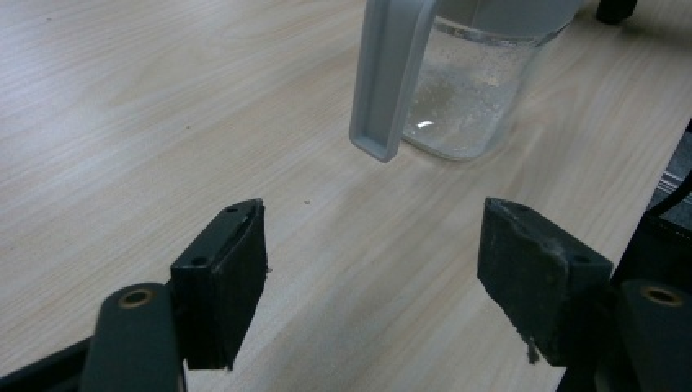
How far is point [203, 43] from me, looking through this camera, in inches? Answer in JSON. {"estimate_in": 9}
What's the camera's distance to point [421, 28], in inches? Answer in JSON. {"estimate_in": 4}
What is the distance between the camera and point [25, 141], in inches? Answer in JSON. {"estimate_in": 7}
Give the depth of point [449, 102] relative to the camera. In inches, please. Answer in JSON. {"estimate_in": 6}
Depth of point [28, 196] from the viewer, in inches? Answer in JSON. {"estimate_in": 6}
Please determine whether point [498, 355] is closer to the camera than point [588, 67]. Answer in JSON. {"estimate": true}
